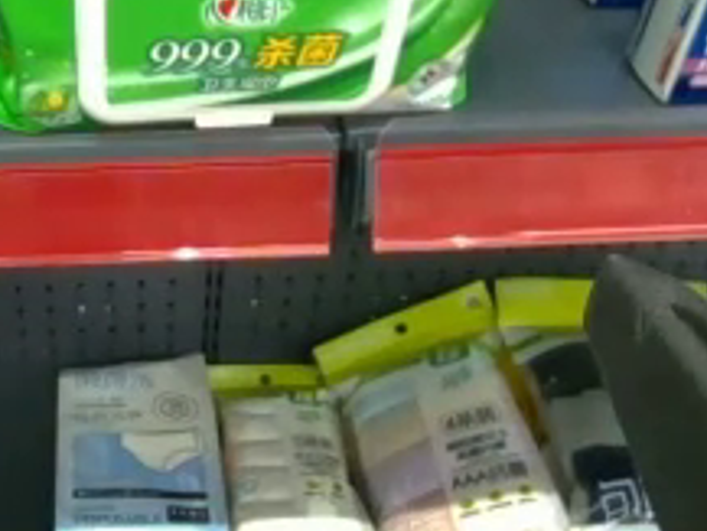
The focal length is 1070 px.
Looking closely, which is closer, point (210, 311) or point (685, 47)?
point (685, 47)

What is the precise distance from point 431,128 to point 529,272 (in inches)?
18.22

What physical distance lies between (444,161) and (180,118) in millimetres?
97

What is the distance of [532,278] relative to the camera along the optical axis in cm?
85.8

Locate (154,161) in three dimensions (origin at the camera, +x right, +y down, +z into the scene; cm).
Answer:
(-7.2, -3.8, 38.7)

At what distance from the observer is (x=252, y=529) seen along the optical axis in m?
0.696

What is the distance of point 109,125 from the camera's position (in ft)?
1.265

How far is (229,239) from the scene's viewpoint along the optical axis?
0.398 metres

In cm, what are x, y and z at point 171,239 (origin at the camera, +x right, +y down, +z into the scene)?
(-6.8, -1.0, 39.4)

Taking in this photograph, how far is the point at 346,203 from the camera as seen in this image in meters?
0.419

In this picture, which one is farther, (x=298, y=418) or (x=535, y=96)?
(x=298, y=418)

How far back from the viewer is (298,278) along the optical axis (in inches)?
32.16

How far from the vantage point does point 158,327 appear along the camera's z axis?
2.673 feet

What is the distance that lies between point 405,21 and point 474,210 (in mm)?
78

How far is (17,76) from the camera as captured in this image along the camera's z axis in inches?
14.36

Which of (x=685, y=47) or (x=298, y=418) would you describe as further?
(x=298, y=418)

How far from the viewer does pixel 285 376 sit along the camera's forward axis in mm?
832

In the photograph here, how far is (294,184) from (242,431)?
15.59 inches

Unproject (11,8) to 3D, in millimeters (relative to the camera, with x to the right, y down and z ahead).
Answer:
(-111, -84, 340)

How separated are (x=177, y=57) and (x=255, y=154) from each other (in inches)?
1.98

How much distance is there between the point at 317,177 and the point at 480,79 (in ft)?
0.267
